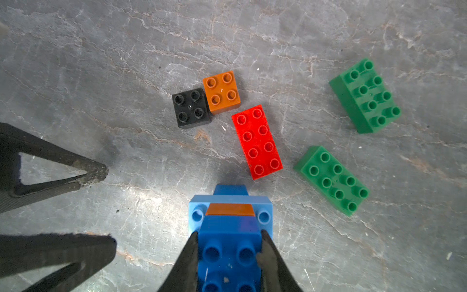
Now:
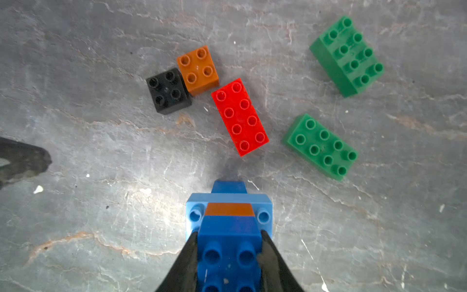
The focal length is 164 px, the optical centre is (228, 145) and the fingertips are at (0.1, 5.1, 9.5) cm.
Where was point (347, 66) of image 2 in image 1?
[365, 106]
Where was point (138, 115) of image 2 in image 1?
[159, 126]
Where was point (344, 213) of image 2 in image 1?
[350, 248]
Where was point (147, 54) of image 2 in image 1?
[174, 70]
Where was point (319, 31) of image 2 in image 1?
[340, 68]
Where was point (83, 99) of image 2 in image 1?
[108, 105]
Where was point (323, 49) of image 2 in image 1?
[343, 86]
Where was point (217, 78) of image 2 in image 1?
[239, 102]
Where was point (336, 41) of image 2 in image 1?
[357, 81]
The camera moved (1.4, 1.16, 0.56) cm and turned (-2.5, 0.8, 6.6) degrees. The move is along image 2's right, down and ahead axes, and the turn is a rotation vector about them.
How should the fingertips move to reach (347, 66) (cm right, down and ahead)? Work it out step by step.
Same point in image 1: (365, 106)
Lens distortion: small, but non-square pixels can throw off triangulation
Depth: about 15.2 cm
Right of the camera: about 11.1 cm
Down from the camera: about -6.8 cm
Offset = (right, down, depth) - fingertips = (11.1, -6.8, 15.2) - (0.1, 5.1, 9.5) = (11.0, -11.9, 5.7) cm
Would the fingertips close on that exact spot? no
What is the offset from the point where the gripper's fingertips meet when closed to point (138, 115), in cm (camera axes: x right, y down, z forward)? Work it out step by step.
Same point in image 1: (159, 126)
Lens distortion: small
With the camera's turn undone = (159, 126) rotated by (2.5, -0.8, -6.6) degrees = (154, 127)
Shift in x = 154 - 138 = 16 px
Pixels from centre = 154 - 228 = -74 px
Depth = (focal length * move right - pixels from centre * move ahead) / shift = (164 * 1.4 - (-74) * 0.56) / 16 = (229.6 - (-41.44)) / 16 = 271.04 / 16 = 16.9 cm
Right of the camera: about -9.3 cm
Down from the camera: about -2.8 cm
Offset = (right, down, depth) - fingertips = (-9.3, -2.8, 16.9) - (0.1, 5.1, 9.5) = (-9.4, -7.9, 7.4) cm
Would the fingertips close on that exact spot? no
